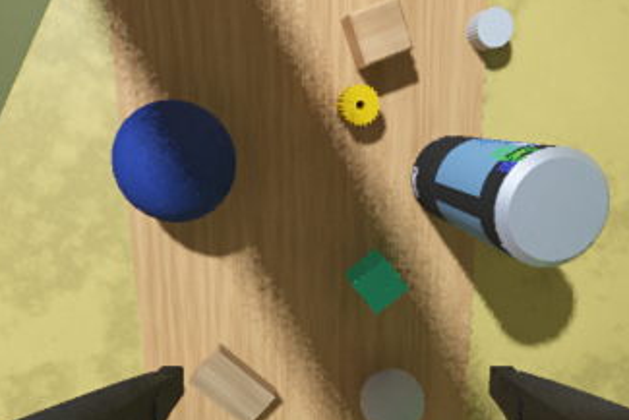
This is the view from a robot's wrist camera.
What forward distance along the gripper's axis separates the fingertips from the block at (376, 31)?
18.3 cm from the fingertips.

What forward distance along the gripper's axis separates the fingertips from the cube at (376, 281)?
20.3 cm from the fingertips.

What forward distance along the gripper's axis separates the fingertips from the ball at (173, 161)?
13.7 cm from the fingertips.

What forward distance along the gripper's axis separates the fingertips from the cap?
20.5 cm from the fingertips.

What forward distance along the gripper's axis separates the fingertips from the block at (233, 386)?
20.7 cm from the fingertips.

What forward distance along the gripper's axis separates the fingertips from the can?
9.5 cm from the fingertips.

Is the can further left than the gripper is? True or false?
False.

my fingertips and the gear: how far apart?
I estimate 21.9 cm.

